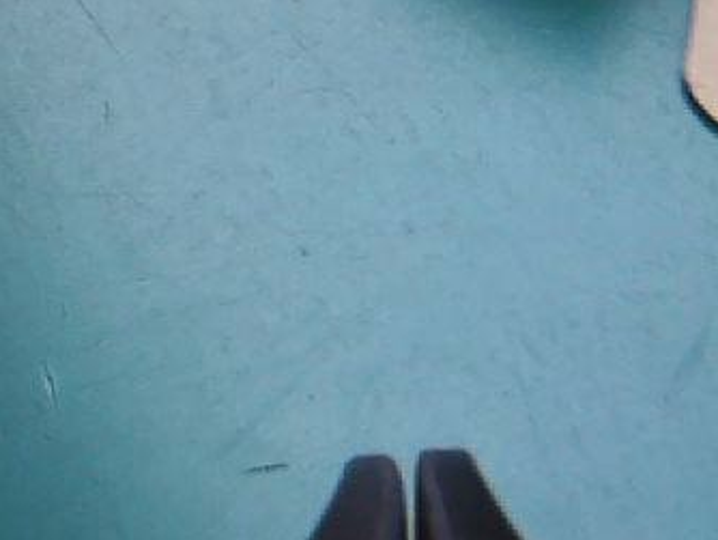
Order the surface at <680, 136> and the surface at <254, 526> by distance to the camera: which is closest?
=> The surface at <254, 526>
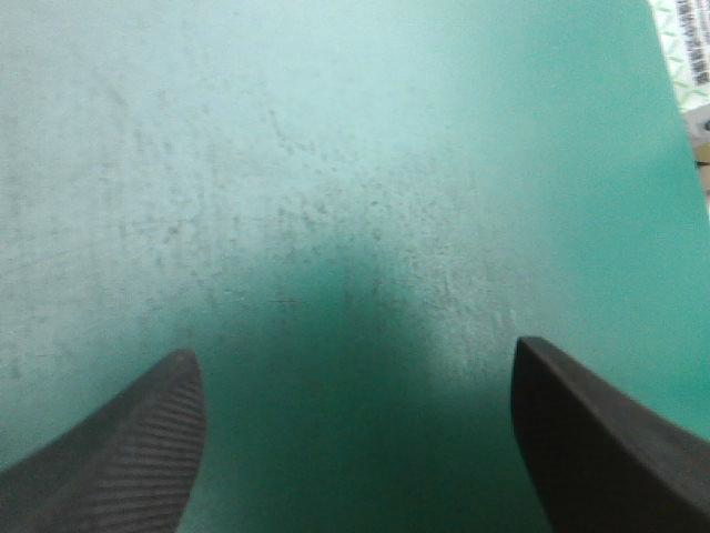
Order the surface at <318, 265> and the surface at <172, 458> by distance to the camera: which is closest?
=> The surface at <172, 458>
